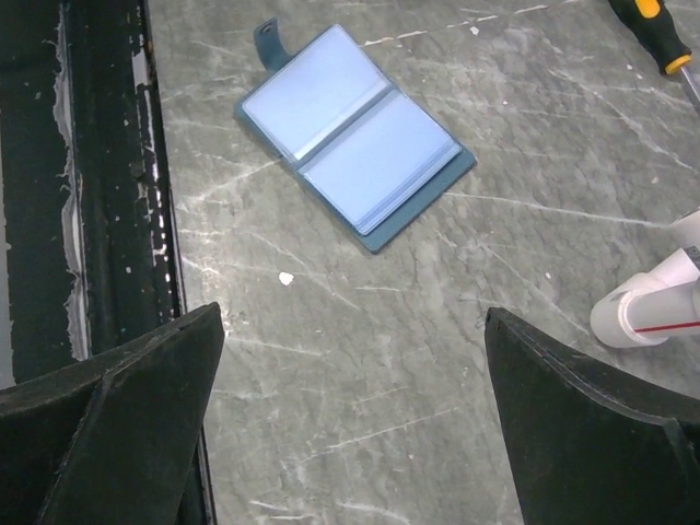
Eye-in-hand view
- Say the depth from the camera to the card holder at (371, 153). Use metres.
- Roughly 0.340 metres.
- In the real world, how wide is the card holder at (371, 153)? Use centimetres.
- Roughly 10.1 centimetres.
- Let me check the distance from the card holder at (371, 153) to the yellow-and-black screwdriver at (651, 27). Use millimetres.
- Roughly 229 millimetres.
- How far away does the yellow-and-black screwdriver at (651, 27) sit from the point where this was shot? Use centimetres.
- Roughly 34.8 centimetres.
